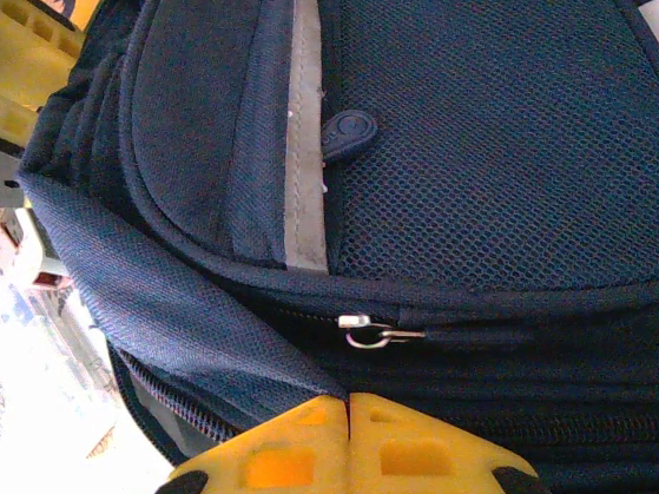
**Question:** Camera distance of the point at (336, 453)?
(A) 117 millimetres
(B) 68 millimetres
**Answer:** (B)

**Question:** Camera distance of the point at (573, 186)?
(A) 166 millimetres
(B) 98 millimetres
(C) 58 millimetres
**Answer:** (B)

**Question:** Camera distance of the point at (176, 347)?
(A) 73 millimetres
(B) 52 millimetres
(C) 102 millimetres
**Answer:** (C)

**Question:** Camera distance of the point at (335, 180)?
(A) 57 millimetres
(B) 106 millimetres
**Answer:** (B)

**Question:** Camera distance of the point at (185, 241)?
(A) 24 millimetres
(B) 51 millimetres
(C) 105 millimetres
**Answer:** (C)

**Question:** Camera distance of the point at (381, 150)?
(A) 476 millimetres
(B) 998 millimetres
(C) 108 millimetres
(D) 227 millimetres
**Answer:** (C)

